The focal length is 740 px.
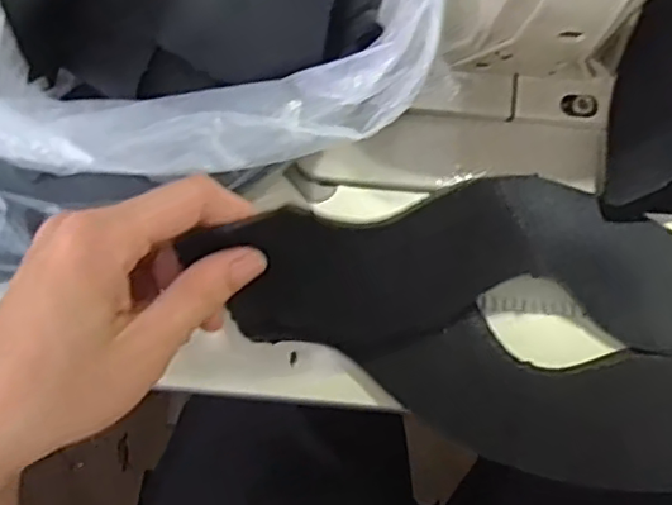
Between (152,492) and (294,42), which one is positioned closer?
(294,42)

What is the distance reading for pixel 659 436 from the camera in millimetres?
353

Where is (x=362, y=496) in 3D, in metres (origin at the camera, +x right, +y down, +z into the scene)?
(0.017, 0.167, 0.499)

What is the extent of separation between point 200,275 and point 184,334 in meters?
0.025

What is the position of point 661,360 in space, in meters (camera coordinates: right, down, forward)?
(0.156, 0.052, 0.360)

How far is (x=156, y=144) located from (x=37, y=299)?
0.092m

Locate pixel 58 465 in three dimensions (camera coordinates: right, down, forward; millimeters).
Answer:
(-398, 305, 1035)

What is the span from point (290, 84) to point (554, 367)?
186 millimetres

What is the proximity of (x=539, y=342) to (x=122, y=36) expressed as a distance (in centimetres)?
25.5

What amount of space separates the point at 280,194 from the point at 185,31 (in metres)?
0.091

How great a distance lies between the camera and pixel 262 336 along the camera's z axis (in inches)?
14.16

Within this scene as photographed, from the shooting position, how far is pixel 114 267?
0.861 ft

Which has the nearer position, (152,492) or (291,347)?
(291,347)

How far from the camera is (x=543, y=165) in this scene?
1.266 feet

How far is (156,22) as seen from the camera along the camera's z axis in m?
0.351

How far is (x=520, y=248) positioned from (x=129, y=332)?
7.26 inches

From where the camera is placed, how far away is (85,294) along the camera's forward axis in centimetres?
25.5

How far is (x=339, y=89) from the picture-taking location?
32.4 cm

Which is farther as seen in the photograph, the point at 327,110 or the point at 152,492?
the point at 152,492

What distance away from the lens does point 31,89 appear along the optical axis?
35.9cm

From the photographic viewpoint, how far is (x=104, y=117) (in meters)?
0.323

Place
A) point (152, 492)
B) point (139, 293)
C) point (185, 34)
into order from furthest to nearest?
point (152, 492) → point (185, 34) → point (139, 293)

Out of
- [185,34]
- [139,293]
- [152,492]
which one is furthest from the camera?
[152,492]
